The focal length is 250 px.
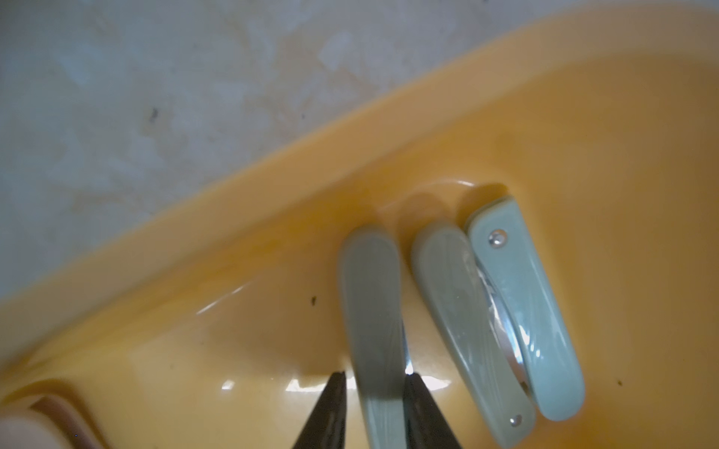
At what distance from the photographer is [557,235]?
3.86 inches

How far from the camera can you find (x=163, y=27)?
0.076 meters

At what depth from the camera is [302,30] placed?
0.265ft

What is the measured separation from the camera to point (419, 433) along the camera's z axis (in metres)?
0.067

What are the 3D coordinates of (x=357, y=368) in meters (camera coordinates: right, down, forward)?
(-0.003, 0.041, 0.082)

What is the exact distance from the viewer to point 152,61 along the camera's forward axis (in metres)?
0.077

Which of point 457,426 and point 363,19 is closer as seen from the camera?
point 363,19

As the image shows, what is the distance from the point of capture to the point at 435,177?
9.1cm

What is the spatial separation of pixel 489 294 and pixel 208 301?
0.341ft

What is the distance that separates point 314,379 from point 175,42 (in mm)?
118

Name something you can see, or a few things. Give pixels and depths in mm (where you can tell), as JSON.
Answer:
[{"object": "olive folding knife", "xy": [463, 319], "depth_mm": 96}, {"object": "olive-green folding fruit knife", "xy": [373, 311], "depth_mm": 80}, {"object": "curved box wall", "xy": [349, 155]}]

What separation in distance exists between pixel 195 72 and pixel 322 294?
0.080m

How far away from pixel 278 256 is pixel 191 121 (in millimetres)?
49

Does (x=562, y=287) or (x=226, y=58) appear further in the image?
(x=562, y=287)

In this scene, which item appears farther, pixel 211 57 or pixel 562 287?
pixel 562 287

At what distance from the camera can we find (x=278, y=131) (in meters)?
0.085

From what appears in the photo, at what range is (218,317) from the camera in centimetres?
9.0

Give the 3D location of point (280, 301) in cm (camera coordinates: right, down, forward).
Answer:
(-3.1, 2.3, 9.2)
